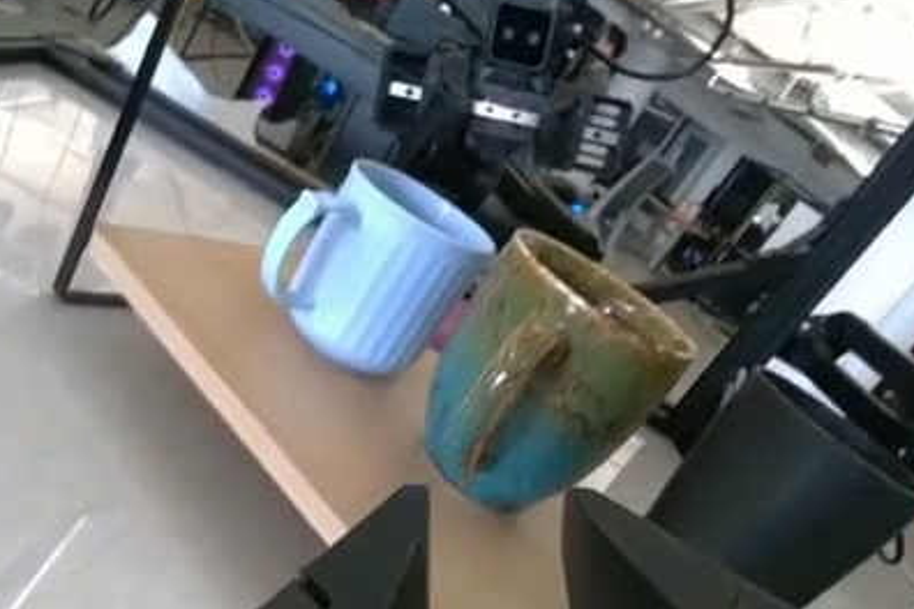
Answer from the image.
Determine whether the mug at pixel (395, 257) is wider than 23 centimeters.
no
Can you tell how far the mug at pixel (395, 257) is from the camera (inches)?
14.0
